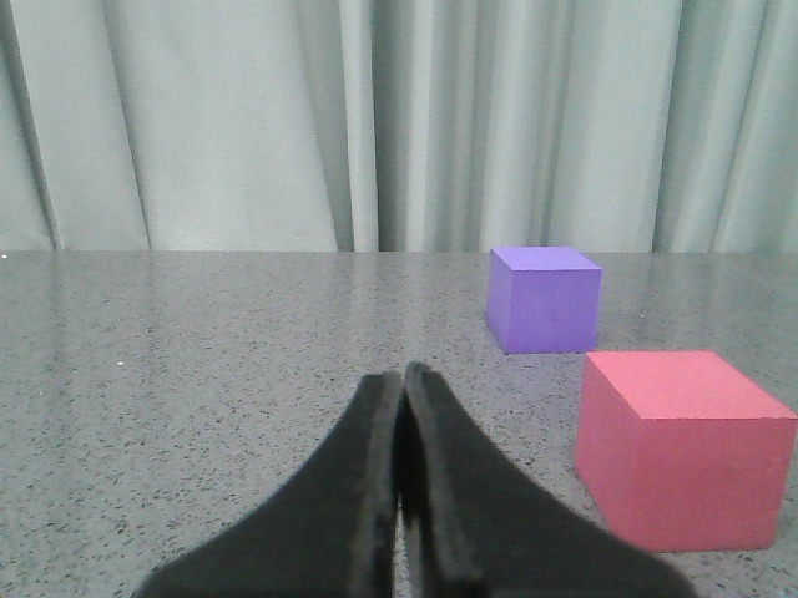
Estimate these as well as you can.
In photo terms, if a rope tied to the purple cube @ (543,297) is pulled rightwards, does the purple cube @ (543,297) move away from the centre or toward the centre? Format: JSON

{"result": "away from the centre"}

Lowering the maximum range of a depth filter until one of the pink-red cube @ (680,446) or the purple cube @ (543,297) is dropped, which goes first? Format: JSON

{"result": "the purple cube"}

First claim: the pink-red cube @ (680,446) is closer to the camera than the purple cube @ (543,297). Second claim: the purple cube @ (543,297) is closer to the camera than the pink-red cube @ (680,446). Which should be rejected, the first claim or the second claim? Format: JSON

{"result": "the second claim"}

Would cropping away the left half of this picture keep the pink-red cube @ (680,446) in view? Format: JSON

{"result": "yes"}

